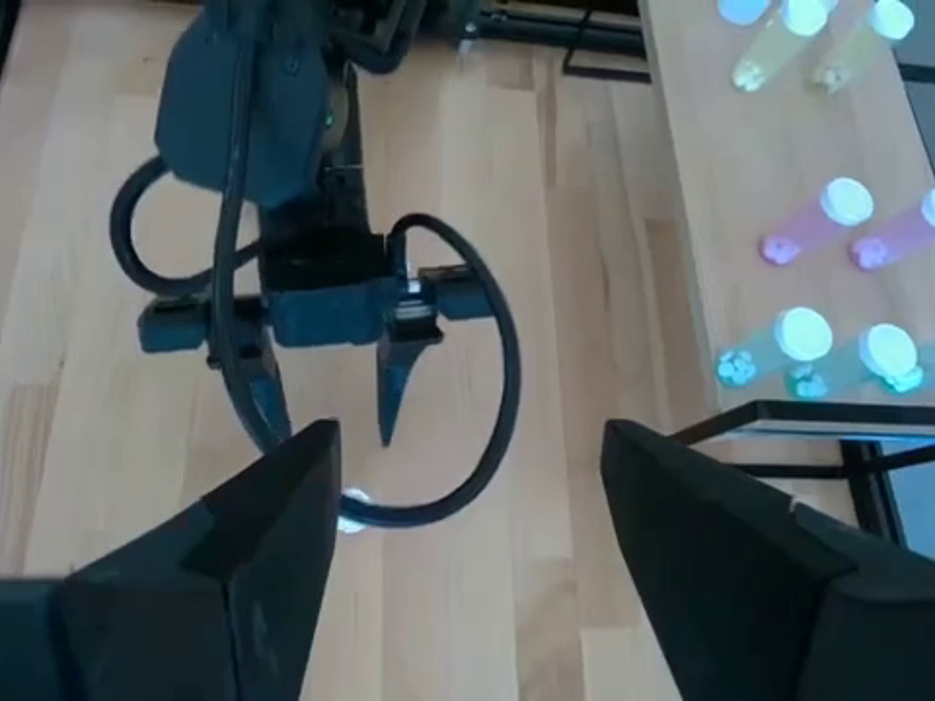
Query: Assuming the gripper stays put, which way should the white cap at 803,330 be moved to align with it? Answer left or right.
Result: left
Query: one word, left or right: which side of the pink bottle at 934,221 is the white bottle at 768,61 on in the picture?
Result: left
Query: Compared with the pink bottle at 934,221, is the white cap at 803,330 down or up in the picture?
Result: down
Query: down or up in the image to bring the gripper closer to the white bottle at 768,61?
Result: up
